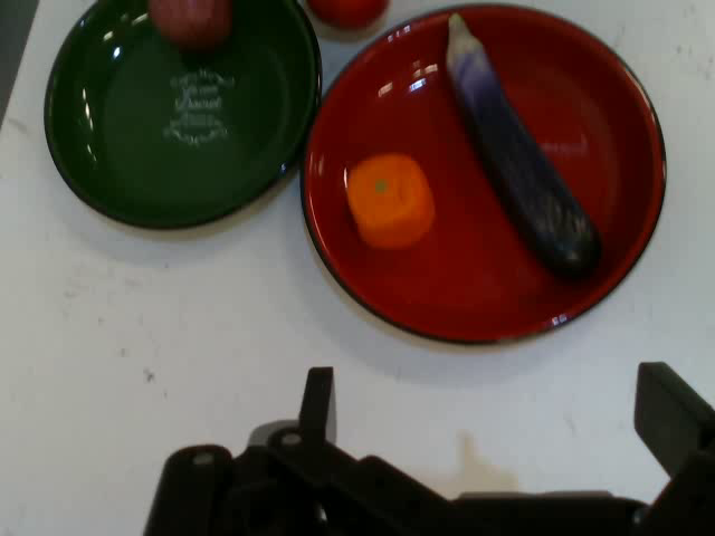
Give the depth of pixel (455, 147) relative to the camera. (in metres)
0.513 metres
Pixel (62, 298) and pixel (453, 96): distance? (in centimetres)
34.5 centimetres
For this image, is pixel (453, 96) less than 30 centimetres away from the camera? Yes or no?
No
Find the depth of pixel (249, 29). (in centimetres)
56.3 centimetres
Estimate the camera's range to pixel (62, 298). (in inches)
21.2 inches
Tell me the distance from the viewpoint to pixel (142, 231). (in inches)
21.3 inches
